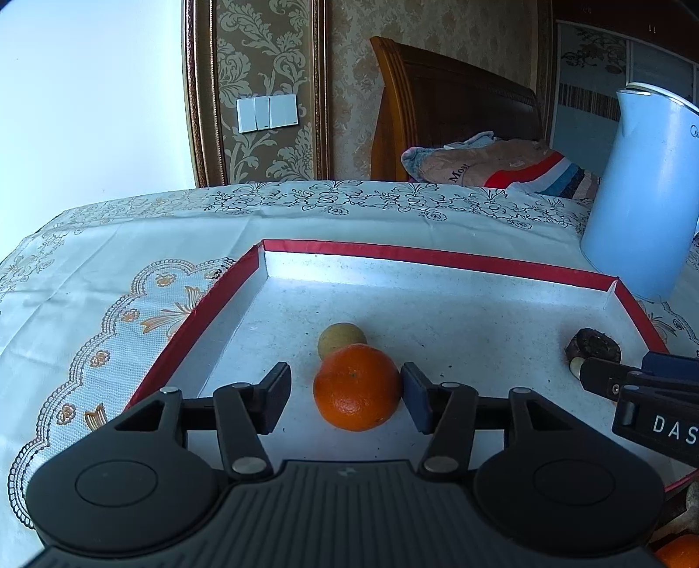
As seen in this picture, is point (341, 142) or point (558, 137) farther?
point (558, 137)

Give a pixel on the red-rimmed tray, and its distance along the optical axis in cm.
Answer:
(437, 258), 24.3 cm

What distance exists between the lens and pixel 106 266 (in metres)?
0.29

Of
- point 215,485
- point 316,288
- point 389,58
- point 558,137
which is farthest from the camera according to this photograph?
point 558,137

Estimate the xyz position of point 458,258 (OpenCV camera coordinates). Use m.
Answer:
(0.086, -0.025, 0.241)

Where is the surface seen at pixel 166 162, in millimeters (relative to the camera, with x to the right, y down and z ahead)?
(-428, -306, 653)

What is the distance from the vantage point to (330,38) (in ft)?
2.51

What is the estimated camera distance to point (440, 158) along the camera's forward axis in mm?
952

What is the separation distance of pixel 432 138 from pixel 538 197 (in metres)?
0.73

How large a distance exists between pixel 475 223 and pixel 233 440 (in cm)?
37.5

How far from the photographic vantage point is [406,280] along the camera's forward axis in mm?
252

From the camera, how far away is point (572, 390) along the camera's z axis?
0.547 feet

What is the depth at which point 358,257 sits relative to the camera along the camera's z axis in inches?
9.83

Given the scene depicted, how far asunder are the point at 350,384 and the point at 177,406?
0.08 meters

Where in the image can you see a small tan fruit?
[342, 340]

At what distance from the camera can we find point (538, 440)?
0.06 meters

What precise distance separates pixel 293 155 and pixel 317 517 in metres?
0.93

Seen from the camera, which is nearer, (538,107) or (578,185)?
(578,185)

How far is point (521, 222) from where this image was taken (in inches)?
15.17
